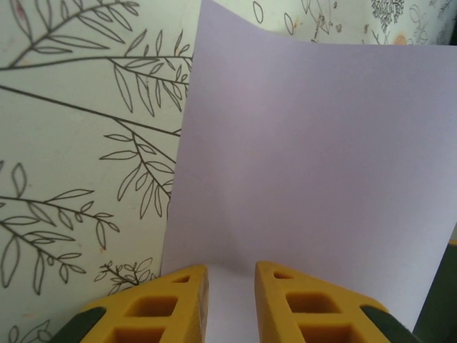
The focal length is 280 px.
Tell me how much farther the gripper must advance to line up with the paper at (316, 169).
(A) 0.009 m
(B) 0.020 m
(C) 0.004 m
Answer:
B
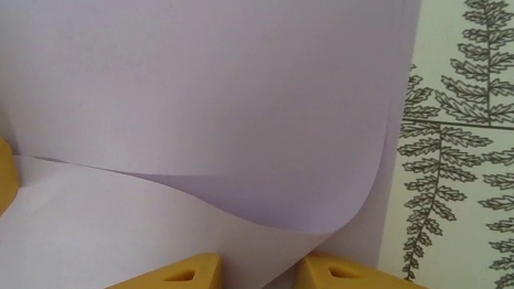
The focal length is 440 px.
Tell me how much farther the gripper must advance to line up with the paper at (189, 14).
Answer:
0.021 m
